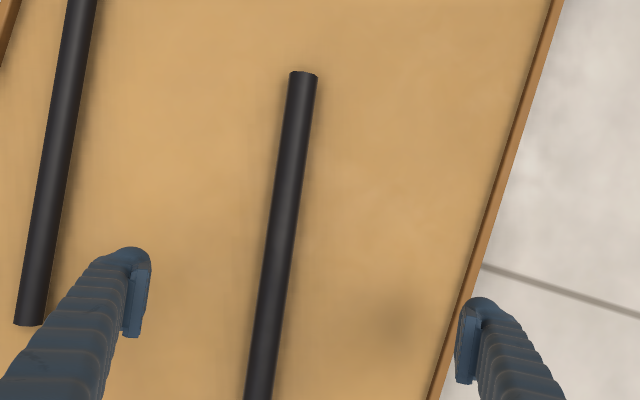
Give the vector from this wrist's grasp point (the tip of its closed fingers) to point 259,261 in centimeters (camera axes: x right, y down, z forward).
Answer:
(-3.6, -2.2, 6.3)

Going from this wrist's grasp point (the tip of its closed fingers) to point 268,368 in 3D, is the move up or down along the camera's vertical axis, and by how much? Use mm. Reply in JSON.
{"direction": "down", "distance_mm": 54}

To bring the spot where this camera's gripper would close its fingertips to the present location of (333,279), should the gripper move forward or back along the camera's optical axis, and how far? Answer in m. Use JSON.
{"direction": "forward", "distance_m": 0.065}

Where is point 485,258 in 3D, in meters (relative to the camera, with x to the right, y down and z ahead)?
(0.138, 0.049, 0.389)

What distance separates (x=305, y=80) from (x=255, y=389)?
0.23 m

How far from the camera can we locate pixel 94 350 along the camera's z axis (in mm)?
141

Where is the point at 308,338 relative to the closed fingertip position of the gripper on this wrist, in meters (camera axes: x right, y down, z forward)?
(0.001, 0.038, 0.064)

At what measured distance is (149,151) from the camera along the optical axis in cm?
35.5

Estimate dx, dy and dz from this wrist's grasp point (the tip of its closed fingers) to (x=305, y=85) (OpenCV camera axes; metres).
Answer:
(-0.001, -0.152, 0.043)

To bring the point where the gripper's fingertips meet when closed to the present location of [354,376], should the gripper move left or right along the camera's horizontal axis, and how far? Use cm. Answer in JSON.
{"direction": "right", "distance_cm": 3.7}

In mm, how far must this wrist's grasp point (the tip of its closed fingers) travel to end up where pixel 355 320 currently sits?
79

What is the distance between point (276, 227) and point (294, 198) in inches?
0.97

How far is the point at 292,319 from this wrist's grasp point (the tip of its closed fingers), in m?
0.07

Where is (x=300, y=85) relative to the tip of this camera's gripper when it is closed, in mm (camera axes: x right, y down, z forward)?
(-4, -152, 42)

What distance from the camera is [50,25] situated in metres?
0.35

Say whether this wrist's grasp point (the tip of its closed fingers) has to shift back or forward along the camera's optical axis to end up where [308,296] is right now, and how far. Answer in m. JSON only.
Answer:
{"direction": "forward", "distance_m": 0.064}

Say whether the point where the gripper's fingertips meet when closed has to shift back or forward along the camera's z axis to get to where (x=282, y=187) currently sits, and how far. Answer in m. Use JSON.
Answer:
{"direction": "forward", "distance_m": 0.043}

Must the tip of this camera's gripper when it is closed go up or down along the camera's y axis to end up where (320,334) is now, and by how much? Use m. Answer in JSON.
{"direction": "down", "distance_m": 0.035}

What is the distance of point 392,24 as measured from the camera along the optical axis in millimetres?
361
